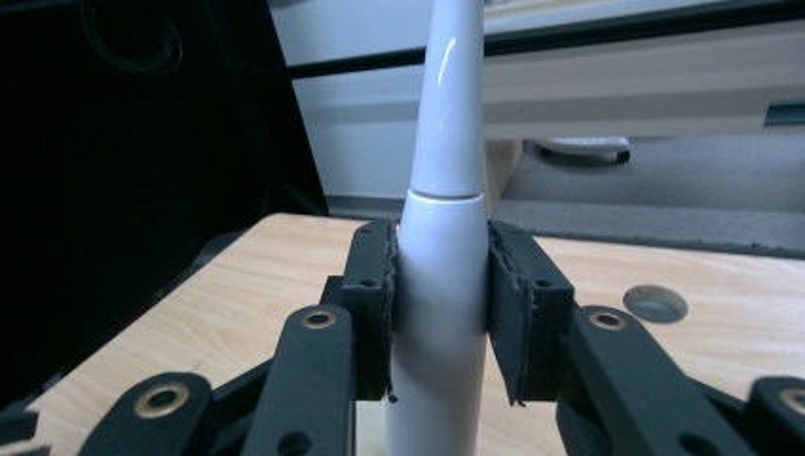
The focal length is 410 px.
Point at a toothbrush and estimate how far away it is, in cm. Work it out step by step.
Pixel: (439, 308)
Edges: (401, 225), (486, 231)
Apparent size = √((486 − 401)² + (231 − 225)²) = 85 px
Actual size ≈ 1.9 cm
Distance from the camera = focal length × actual size ÷ apparent size = 410 × 1.9 ÷ 85 = 9.2 cm
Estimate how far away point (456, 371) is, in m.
0.096
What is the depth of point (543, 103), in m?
1.314
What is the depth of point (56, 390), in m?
0.430
